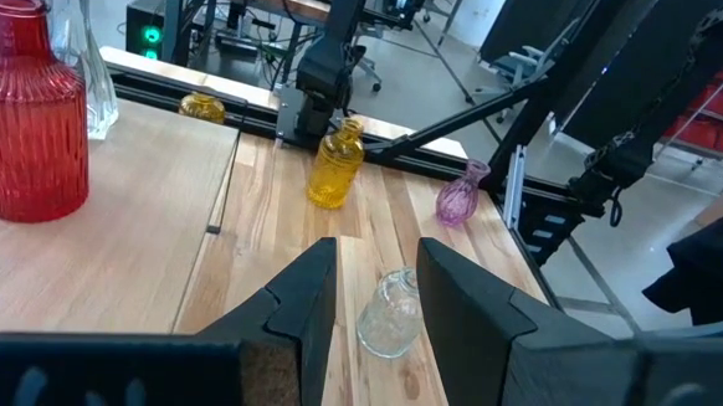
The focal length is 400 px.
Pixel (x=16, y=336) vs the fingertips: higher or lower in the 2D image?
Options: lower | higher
lower
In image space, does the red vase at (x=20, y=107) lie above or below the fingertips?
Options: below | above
above
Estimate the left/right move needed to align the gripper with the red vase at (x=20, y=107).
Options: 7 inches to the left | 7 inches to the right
7 inches to the left
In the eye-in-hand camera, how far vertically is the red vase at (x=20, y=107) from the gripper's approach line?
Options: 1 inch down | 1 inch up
1 inch up
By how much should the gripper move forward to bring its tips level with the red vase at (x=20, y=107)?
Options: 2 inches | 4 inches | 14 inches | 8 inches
4 inches
